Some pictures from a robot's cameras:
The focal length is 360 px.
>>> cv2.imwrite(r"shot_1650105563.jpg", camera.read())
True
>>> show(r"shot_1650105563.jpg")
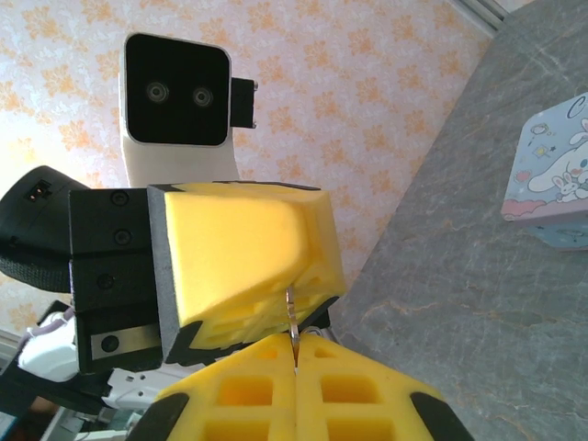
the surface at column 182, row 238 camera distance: 8.4 centimeters
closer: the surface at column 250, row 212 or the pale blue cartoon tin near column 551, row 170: the surface at column 250, row 212
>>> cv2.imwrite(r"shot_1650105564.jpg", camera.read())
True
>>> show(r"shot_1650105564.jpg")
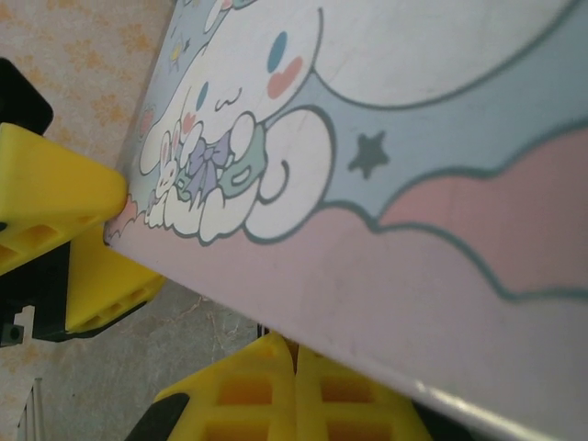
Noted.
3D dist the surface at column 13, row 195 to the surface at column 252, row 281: 8.9 centimeters
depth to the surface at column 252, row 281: 5.7 centimeters
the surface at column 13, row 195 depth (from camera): 10.2 centimeters
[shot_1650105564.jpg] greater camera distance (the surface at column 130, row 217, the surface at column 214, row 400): the surface at column 130, row 217
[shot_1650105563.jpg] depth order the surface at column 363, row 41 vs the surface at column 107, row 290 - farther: the surface at column 363, row 41
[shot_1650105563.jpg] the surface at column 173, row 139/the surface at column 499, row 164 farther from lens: the surface at column 499, row 164
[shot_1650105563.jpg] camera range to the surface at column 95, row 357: 12.7 centimeters
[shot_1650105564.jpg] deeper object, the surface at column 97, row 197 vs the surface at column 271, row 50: the surface at column 97, row 197
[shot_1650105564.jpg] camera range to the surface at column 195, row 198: 8.1 centimeters
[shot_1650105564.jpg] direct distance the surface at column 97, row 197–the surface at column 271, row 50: 8.2 centimeters
